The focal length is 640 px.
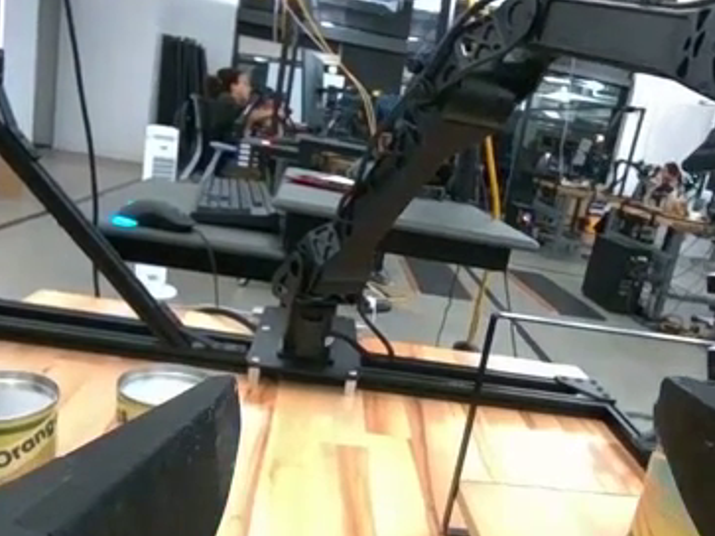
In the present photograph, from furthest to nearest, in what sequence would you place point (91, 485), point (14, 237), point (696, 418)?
point (14, 237) > point (696, 418) > point (91, 485)

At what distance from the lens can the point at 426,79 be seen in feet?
1.706

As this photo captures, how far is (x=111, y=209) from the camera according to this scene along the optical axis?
105.4 centimetres

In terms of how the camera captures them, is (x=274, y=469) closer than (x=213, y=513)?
No

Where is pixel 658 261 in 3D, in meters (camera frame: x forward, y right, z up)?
(4.333, 2.108, 0.048)

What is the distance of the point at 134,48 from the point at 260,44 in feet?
3.336

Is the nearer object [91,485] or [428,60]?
[91,485]

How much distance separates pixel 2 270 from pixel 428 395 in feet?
9.703

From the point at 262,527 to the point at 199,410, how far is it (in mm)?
404

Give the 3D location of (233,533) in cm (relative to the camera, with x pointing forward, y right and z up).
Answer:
(44.4, -8.6, -18.4)

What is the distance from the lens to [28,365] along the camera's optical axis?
64.3cm

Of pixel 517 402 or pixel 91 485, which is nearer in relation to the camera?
pixel 91 485

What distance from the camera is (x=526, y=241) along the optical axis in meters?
1.120

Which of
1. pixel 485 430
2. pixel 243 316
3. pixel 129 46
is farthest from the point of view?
pixel 129 46

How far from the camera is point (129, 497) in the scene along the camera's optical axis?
0.070m

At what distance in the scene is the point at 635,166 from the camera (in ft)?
15.016

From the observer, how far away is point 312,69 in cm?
457.9

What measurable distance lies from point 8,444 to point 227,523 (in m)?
0.157

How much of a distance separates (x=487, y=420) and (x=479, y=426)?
23mm

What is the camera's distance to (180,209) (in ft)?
3.515

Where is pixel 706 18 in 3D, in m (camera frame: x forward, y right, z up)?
(0.336, 0.189, 0.135)

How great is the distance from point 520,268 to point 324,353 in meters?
4.426

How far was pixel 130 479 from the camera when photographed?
7.1cm
